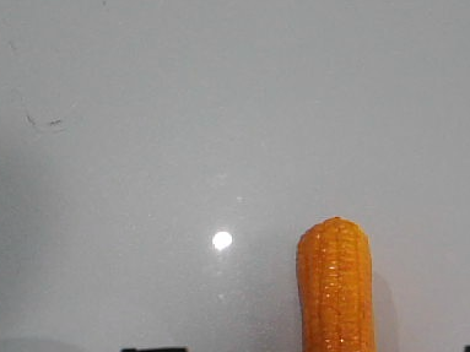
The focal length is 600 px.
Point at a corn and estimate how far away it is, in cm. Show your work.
Pixel: (333, 255)
Edge pixels: (303, 344), (373, 341)
Apparent span = √((373 − 303)² + (344 − 341)²) = 70 px
Physical span ≈ 3.7 cm
Distance from the camera = focal length × physical span / apparent span = 600 × 3.7 / 70 = 31.7 cm
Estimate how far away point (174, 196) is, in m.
0.426
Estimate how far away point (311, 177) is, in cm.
42.1
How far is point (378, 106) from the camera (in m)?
0.445
